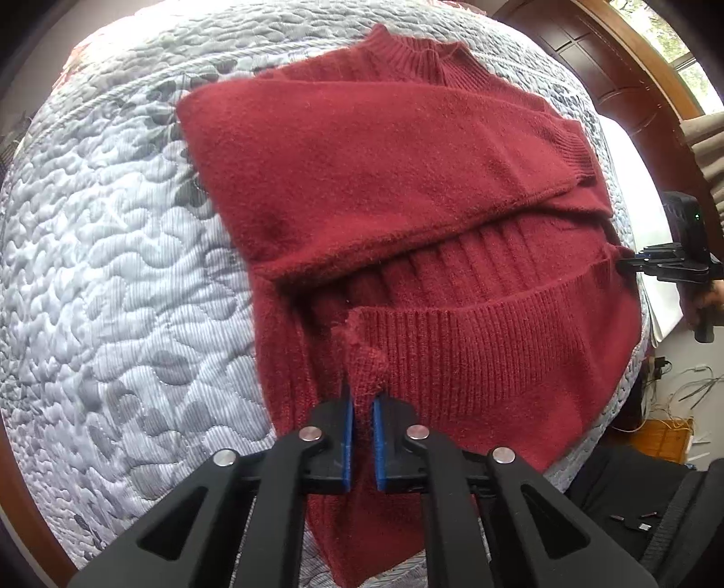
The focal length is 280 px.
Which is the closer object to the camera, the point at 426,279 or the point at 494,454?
the point at 494,454

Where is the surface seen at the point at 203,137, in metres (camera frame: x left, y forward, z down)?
(0.102, 0.132, -0.109)

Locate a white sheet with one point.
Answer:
[634, 181]

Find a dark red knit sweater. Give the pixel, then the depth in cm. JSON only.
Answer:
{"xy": [362, 181], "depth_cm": 15.7}

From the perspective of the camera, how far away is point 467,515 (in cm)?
4.3

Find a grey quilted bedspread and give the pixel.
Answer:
(113,272)

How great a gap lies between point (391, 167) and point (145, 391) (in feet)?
0.641

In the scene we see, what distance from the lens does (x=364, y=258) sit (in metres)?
0.144

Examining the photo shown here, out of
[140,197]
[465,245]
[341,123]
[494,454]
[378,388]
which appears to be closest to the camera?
[494,454]

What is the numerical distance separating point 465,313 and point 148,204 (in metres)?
0.207

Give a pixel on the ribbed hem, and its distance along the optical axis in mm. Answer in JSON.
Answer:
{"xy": [453, 335], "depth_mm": 151}

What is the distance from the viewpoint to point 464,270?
18.0 centimetres

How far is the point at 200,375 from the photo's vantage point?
119 millimetres

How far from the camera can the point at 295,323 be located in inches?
5.44

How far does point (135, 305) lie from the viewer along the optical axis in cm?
11.1

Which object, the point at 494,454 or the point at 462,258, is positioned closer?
the point at 494,454

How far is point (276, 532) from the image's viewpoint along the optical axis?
4.0cm

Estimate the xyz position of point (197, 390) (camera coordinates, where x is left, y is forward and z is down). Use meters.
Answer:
(0.081, 0.116, 0.041)

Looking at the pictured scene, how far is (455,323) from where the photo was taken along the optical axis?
0.503ft

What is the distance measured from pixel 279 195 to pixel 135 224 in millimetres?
93

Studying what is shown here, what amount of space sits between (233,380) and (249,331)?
27 millimetres
